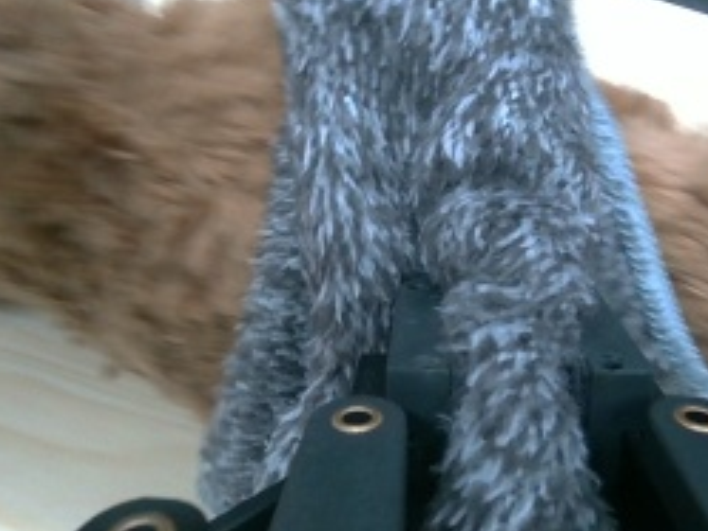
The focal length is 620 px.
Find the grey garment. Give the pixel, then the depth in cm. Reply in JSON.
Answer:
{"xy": [462, 154], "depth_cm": 8.4}

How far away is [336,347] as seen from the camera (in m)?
0.09

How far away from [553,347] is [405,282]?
0.02 m

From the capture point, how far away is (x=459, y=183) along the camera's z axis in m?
0.08

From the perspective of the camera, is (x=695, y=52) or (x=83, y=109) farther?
(x=695, y=52)

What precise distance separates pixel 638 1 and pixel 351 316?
0.35 m

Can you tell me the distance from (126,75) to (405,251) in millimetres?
84

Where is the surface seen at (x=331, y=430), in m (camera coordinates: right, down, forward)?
(-0.002, 0.019, 0.071)

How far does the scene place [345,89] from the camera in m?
0.09

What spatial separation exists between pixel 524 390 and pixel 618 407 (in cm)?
1.2

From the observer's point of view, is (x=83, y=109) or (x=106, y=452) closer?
(x=83, y=109)

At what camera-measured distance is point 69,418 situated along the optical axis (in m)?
0.21

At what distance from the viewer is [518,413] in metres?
0.07

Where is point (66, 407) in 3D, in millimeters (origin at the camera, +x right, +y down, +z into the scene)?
(-92, 46, 213)

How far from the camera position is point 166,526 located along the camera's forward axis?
0.208ft

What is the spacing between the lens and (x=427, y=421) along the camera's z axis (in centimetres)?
7.6

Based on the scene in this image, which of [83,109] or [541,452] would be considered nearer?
[541,452]

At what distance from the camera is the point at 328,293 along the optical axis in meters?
0.09
